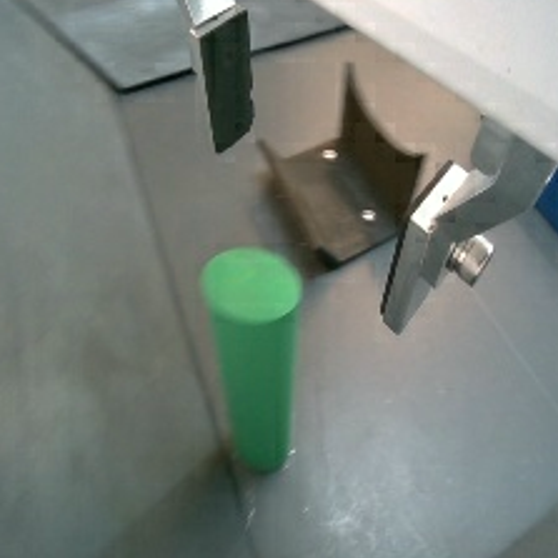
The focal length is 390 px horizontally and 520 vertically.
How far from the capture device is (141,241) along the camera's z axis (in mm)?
350

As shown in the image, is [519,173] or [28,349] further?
[28,349]

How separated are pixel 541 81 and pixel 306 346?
0.273 meters

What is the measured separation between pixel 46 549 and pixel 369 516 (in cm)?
19.1

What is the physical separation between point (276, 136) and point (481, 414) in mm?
302

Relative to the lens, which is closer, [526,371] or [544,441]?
[544,441]

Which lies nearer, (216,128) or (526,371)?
(216,128)

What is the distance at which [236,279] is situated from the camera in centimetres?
17.0

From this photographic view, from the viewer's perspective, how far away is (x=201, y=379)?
31.3 cm

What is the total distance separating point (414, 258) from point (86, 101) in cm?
42.5

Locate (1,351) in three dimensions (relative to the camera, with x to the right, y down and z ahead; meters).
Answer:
(-0.149, 0.029, 0.210)

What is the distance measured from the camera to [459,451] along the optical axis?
285mm

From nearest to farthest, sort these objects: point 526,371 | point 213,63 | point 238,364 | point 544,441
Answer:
point 213,63 < point 238,364 < point 544,441 < point 526,371

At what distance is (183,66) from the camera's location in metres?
0.506

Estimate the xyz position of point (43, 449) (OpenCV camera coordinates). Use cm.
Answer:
(-11.8, 6.4, 19.7)

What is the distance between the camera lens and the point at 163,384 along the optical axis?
275mm

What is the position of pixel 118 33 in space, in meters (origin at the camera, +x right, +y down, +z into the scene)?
(-0.197, -0.227, 0.483)

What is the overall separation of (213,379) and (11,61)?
0.298m

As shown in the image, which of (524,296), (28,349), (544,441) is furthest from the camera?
(524,296)

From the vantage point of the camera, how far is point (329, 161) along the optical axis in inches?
16.65

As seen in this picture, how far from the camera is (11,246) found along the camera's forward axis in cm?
25.3

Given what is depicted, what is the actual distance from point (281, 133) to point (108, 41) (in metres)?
0.231

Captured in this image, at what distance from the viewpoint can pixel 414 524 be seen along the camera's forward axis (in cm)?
26.2
